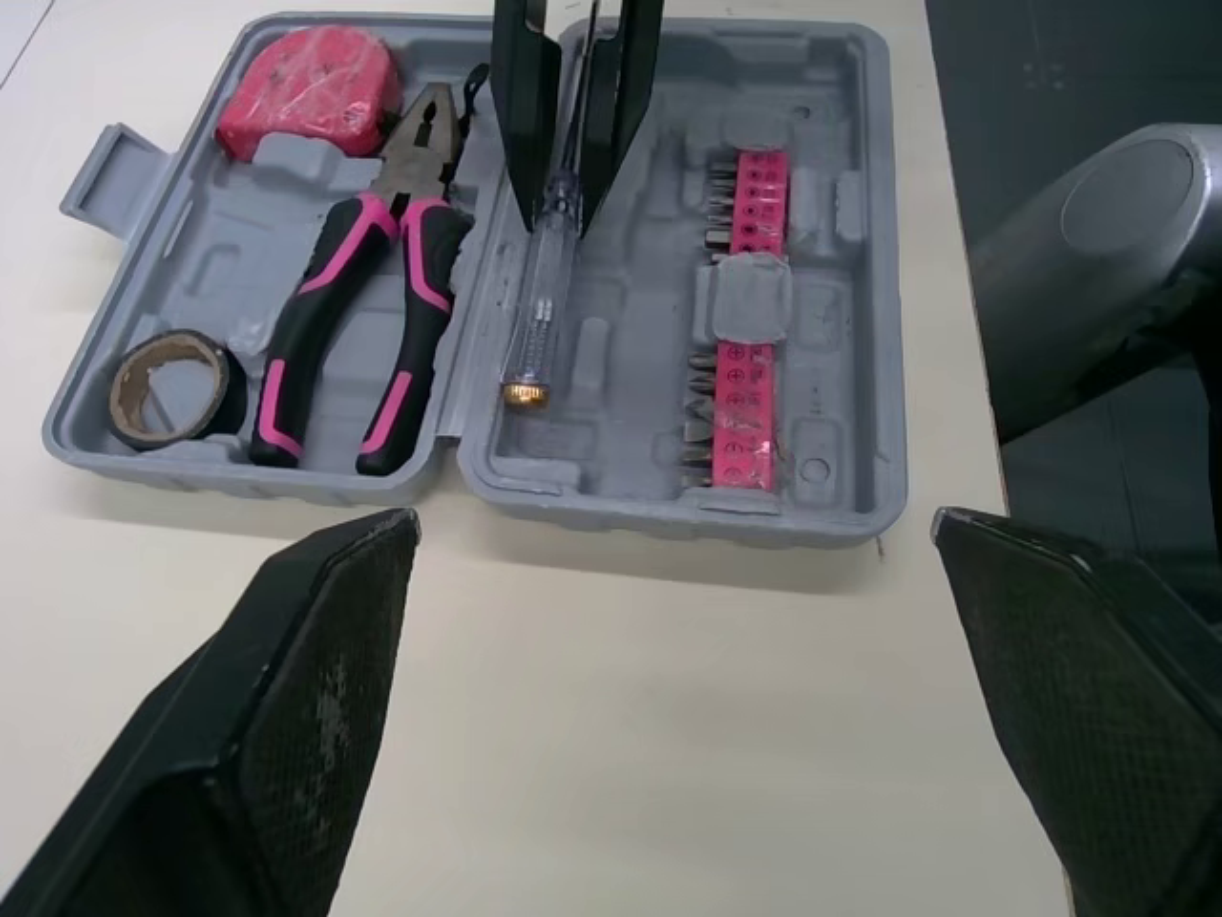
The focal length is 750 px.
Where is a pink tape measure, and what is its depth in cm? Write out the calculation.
Location: (306, 94)
Edges: (234, 95), (400, 89)
Apparent size = sqrt((400 - 234)^2 + (95 - 89)^2) = 166 px
Physical size ≈ 6.0 cm
Depth = focal length * physical size / apparent size = 750 * 6.0 / 166 = 27.1 cm
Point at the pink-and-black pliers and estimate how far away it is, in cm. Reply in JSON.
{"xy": [319, 306], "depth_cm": 23.2}
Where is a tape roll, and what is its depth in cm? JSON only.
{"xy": [170, 386], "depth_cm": 23.1}
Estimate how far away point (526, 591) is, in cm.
20.7
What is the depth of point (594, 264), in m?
0.244
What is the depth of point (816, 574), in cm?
20.5
